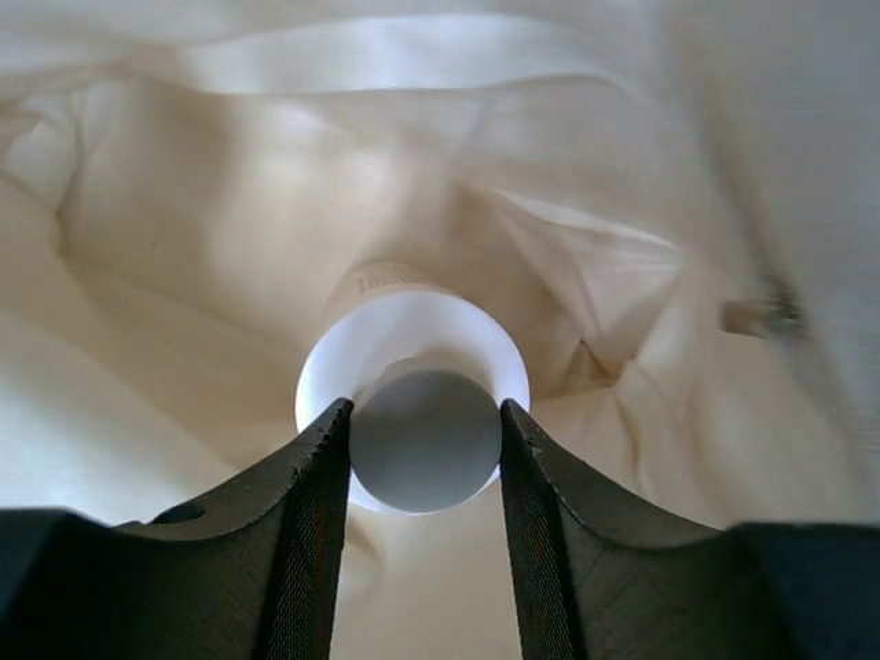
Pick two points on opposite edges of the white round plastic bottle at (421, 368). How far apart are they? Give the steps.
Physical size ~ 6.3 cm
Edges: (361, 505), (454, 295)
Size in the image = sqrt((454 - 361)**2 + (505 - 295)**2) = 230 px
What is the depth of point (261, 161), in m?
0.275
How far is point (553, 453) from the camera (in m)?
0.105
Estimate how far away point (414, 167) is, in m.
0.273
